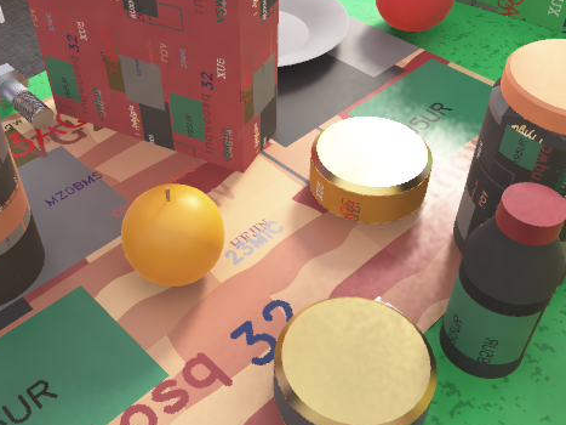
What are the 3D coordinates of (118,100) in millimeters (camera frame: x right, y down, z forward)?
(-128, -87, 511)

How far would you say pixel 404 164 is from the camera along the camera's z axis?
462mm

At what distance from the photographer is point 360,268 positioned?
0.44m

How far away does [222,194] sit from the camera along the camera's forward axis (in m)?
0.49

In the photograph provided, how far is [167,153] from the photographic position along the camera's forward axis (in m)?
0.52

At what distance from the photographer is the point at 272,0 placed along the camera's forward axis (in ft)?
1.48

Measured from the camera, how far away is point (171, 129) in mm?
507

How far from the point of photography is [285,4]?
67.8 cm

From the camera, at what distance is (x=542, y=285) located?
0.33m

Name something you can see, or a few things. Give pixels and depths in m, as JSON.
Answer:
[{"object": "jar", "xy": [560, 136], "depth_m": 0.350}, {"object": "bolt", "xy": [18, 96], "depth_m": 0.530}, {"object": "can", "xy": [353, 379], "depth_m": 0.343}]
